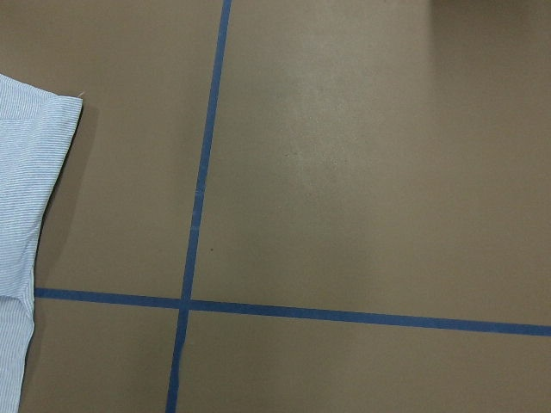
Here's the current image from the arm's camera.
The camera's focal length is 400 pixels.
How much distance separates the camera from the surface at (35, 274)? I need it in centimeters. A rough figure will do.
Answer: 41 cm
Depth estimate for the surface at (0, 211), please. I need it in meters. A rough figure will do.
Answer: 0.41 m
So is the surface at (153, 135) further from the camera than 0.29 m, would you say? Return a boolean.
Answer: True
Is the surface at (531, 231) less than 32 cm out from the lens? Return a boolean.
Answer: False
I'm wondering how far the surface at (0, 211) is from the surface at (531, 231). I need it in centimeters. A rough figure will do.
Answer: 55 cm
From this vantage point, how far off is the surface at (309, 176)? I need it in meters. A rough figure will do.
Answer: 0.43 m
